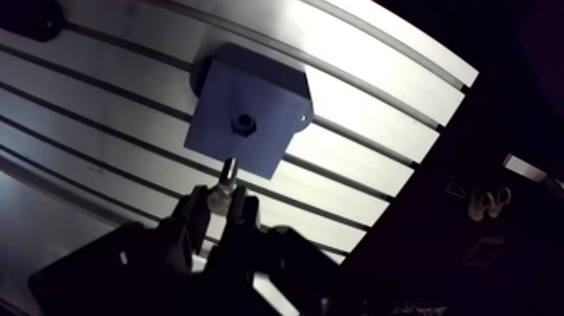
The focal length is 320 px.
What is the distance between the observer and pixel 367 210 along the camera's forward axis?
36.2 cm

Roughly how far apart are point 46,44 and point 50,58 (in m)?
0.02

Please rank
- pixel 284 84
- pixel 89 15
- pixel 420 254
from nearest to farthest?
pixel 284 84
pixel 89 15
pixel 420 254

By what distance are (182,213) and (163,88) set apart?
0.612ft

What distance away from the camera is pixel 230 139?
23.9 centimetres

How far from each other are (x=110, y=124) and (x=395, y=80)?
0.29 meters

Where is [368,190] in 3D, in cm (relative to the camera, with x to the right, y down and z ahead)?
(10.1, 2.7, 35.4)

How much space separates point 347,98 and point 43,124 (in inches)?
13.75

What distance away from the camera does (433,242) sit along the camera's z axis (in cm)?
172.9

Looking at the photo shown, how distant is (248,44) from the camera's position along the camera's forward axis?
0.27 meters

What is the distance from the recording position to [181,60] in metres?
0.28

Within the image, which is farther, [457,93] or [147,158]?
[147,158]

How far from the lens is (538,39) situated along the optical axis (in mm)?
630

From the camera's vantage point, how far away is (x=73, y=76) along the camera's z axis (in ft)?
0.93

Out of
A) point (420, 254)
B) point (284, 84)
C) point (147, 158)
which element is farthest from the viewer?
point (420, 254)

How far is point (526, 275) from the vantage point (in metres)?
1.92

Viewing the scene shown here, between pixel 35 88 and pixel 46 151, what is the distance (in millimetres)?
86

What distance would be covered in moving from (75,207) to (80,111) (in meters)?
0.14

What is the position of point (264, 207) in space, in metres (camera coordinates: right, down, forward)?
(-0.015, 0.046, 0.363)

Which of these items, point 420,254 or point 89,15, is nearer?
point 89,15

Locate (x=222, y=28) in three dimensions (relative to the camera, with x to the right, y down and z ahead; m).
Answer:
(-0.049, -0.122, 0.263)

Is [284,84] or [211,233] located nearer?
[284,84]

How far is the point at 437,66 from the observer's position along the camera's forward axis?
0.28 m
